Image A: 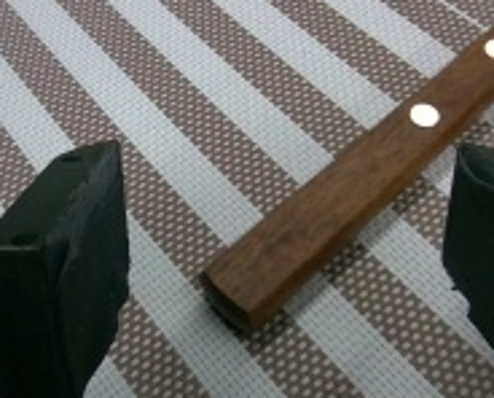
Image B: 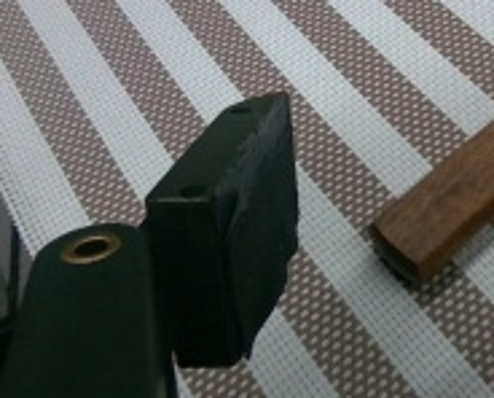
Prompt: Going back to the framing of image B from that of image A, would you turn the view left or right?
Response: Left

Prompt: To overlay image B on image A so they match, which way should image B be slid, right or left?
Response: Left

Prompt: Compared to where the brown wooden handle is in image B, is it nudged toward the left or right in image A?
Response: Left

